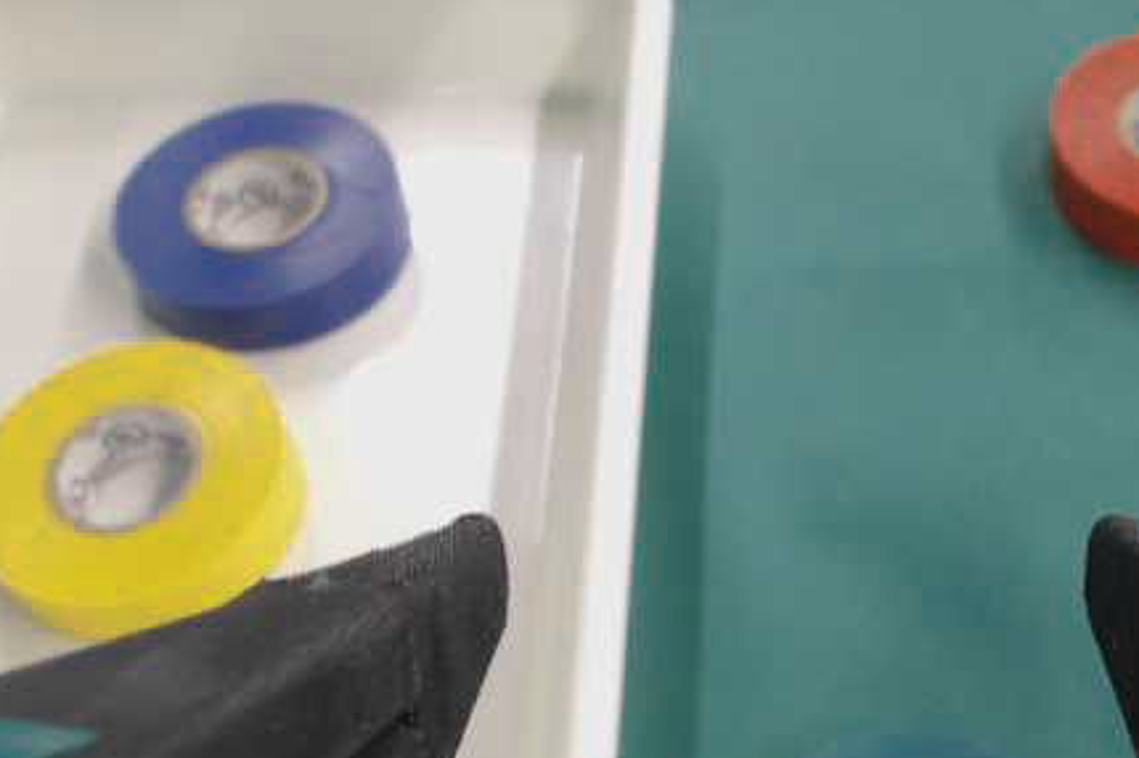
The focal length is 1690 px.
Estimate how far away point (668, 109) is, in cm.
49.8
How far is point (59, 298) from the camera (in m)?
0.46
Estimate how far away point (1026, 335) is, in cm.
44.8
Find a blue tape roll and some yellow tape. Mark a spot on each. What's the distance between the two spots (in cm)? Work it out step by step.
Blue tape roll: pixel (260, 221), depth ≈ 46.0 cm
Yellow tape: pixel (173, 428), depth ≈ 41.3 cm
Gap across the image ≈ 5.9 cm
Depth gap = 46.0 - 41.3 = 4.7 cm
Distance = √(gap across the image² + depth gap²) = √(5.9² + 4.7²) = 7.5 cm
